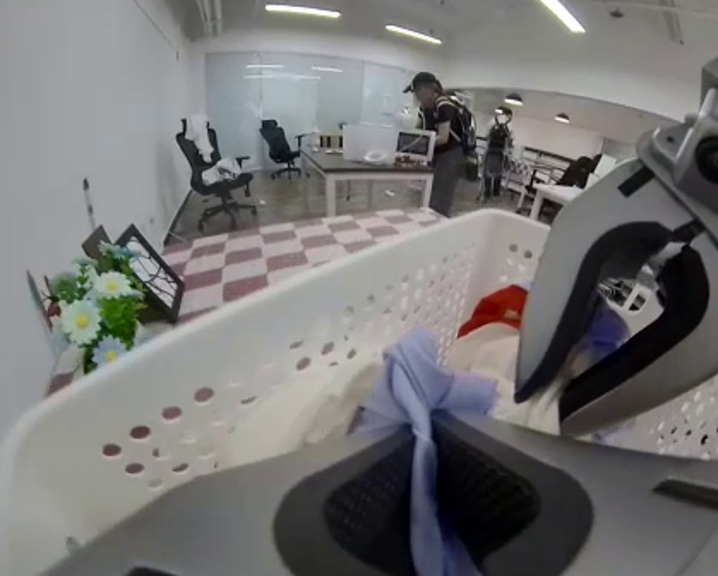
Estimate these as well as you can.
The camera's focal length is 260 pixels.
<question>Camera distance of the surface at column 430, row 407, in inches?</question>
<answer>around 3.8 inches</answer>
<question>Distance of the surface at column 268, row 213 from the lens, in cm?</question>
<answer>around 297.6 centimeters</answer>
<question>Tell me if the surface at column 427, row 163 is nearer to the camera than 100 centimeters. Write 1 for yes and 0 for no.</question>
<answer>0</answer>
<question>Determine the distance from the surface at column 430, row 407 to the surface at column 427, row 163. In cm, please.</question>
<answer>around 206.5 centimeters</answer>
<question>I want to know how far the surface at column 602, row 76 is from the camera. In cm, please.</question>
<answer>around 210.3 centimeters</answer>
